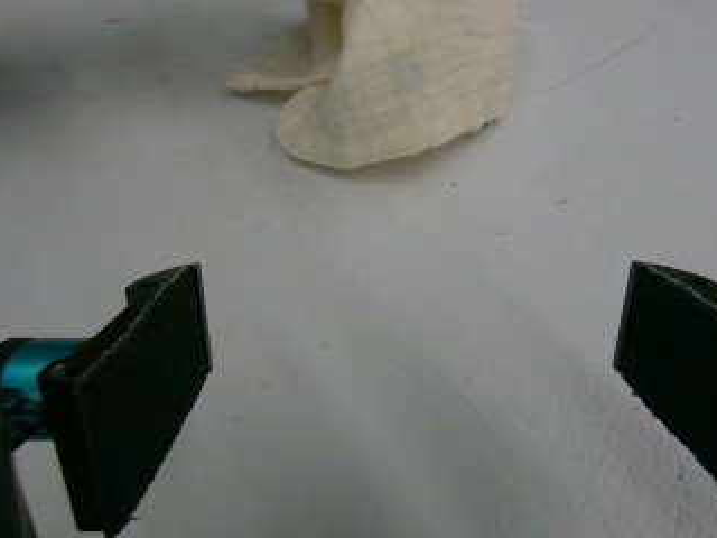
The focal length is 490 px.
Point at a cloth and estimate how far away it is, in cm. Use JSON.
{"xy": [395, 68], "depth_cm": 19.8}
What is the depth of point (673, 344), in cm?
8.3
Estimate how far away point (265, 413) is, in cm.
14.2
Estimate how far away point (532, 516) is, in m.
0.121
